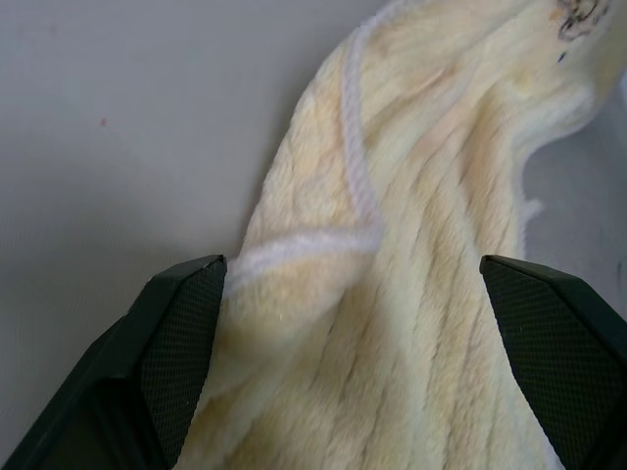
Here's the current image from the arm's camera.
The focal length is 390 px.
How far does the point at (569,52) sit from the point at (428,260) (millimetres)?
Measured point to point, the point at (428,260) and the point at (569,52) are 221 millimetres apart.
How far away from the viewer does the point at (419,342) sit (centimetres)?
The distance between the lens and the point at (419,342) is 14.7 centimetres.
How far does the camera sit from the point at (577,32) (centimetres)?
Measured from the camera, the point at (577,32) is 27.1 centimetres away.
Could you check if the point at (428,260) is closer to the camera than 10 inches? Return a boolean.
True
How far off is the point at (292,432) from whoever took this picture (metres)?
The point at (292,432) has a depth from the camera of 0.112 metres.
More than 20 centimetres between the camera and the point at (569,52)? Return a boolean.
True
